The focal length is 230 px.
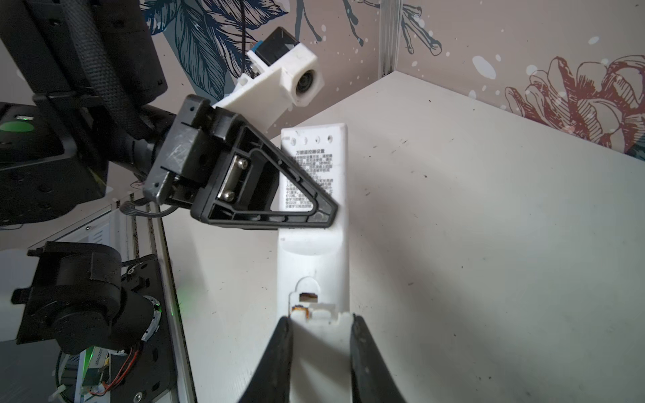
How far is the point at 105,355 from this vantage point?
1.017 feet

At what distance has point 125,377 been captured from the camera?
27.9 centimetres

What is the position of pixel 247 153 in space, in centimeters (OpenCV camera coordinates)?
(-4.6, -2.6, 14.2)

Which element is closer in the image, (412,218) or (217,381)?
(217,381)

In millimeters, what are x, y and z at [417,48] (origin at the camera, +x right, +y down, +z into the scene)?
(263, -385, 623)

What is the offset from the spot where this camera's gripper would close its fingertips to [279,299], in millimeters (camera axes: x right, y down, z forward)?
(-26, 10, 51)

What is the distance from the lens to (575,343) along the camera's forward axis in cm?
24.0

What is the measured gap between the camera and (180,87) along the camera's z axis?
0.463 m

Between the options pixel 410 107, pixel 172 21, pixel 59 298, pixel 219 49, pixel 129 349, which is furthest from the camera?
pixel 410 107

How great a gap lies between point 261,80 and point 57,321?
274 millimetres

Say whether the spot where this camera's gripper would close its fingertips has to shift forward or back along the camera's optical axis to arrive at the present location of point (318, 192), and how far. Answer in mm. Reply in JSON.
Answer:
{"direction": "forward", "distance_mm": 48}

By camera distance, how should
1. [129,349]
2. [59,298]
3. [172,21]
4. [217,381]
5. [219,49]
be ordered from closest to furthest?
[59,298] → [217,381] → [129,349] → [172,21] → [219,49]

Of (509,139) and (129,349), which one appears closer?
(129,349)

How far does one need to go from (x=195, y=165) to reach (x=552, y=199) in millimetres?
474

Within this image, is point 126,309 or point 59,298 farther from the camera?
point 126,309

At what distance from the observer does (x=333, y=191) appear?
0.148 m

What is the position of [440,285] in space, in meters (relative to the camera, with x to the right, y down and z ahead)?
(0.155, 0.107, 0.295)

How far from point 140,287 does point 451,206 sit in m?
0.503

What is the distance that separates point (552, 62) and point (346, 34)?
44.0 centimetres

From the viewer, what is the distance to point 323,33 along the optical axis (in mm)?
566

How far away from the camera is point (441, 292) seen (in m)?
0.290

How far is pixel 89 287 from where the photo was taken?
0.724 feet

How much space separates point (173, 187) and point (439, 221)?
34.9 cm

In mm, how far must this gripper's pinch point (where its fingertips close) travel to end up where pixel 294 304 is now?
51

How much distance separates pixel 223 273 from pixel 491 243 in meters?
0.398

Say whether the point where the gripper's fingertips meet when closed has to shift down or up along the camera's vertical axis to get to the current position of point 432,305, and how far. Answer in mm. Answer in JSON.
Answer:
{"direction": "down", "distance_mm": 76}

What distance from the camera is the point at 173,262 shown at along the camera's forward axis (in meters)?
0.385
